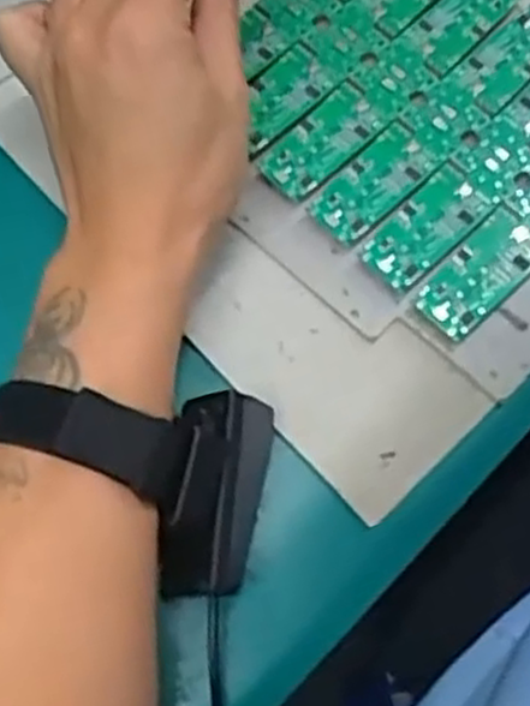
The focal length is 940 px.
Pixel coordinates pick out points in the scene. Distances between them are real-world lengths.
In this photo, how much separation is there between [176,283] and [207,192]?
1.36 inches

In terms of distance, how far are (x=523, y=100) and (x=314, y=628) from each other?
23.7 cm

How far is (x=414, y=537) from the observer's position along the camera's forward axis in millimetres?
355

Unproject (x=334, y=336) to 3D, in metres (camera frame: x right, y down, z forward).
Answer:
(0.028, -0.007, 0.378)

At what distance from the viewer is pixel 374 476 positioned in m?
0.361

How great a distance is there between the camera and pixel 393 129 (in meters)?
0.399

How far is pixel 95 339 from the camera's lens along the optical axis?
1.017 ft

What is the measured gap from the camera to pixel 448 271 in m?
0.376

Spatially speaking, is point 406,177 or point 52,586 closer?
point 52,586

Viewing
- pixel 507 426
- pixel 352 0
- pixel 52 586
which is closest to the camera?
pixel 52 586

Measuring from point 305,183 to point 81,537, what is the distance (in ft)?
0.581

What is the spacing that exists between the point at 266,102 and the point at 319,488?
0.549 feet

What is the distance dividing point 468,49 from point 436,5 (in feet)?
0.088

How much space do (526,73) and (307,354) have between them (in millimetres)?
161

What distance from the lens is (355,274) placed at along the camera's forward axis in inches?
15.01

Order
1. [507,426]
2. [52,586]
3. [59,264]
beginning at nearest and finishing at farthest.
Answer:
[52,586] → [59,264] → [507,426]

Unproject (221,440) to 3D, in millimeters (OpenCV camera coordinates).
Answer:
(-15, 30, 328)

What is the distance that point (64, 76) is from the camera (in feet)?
1.053

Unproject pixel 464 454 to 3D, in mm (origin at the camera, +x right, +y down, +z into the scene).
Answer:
(76, 38, 364)

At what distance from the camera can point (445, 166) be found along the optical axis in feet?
1.290

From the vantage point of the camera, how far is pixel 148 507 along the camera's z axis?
310 millimetres

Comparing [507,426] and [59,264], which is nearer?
[59,264]
